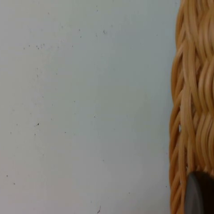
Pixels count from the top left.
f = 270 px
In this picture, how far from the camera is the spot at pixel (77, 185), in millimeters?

roughly 214 millimeters

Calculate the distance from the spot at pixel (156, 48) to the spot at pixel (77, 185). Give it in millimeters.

roughly 141 millimeters

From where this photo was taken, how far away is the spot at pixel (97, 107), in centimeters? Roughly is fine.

roughly 22 centimeters

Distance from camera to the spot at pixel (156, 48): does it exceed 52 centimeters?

nope

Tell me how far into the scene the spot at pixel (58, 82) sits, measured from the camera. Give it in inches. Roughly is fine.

roughly 8 inches

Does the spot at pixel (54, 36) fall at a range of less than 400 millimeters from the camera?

yep

